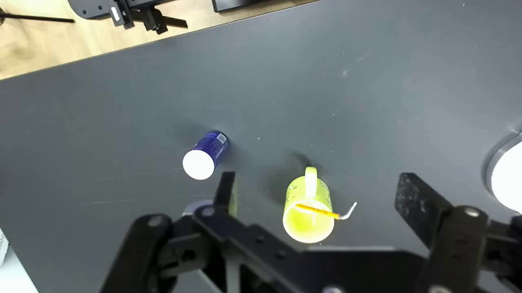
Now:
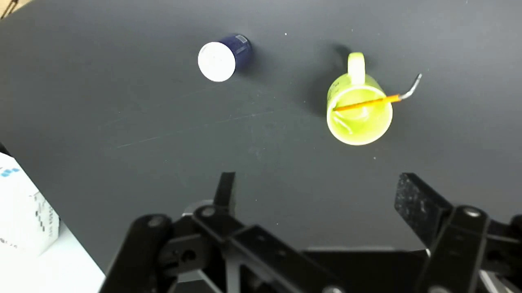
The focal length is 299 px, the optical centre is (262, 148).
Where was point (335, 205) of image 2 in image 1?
hidden
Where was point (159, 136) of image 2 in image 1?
[135, 200]
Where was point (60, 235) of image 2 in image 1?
[6, 261]
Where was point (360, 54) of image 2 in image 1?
[314, 169]
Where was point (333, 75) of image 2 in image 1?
[292, 173]
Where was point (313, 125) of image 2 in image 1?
[273, 210]
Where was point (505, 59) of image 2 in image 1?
hidden
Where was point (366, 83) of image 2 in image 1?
[316, 196]
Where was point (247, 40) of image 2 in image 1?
[226, 139]
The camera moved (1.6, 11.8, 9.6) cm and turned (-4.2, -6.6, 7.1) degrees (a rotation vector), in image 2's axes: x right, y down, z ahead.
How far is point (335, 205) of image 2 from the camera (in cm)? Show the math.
Same point in image 1: hidden, so can't triangulate
Depth by eye ≈ 59.9 cm
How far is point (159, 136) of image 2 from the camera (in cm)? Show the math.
Same point in image 1: (135, 200)
Lens distortion: small
With the camera's turn undone = (135, 200) rotated by (4.2, 6.6, -7.1) degrees = (181, 189)
Disparity in y = 189 - 136 = 53 px
Pixels from centre = 189 - 148 = 41 px
Depth = (focal length * move down - pixels from centre * move ahead) / disparity = (299 * 11.8 - 41 * 9.6) / 53 = (3528.2 - 393.6) / 53 = 3134.6 / 53 = 59.1 cm
